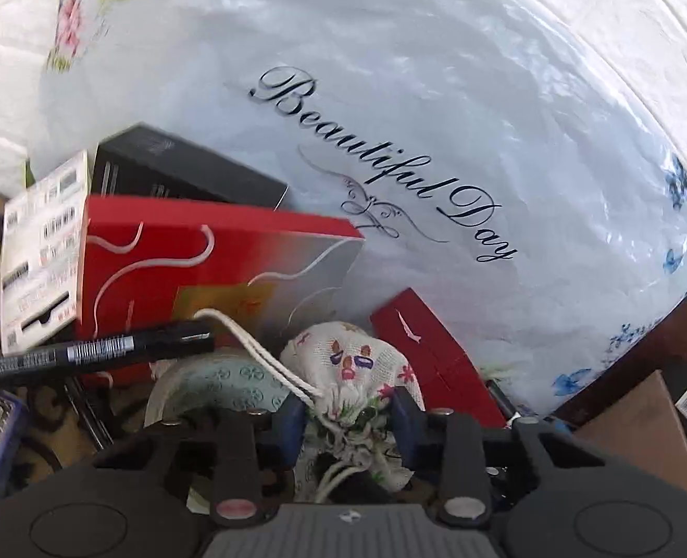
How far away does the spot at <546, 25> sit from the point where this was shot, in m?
0.144 m
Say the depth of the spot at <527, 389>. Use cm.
27.9 cm
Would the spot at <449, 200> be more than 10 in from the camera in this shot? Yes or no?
no
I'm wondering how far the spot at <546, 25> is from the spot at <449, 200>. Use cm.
11.3 cm
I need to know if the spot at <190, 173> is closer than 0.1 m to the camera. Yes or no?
no
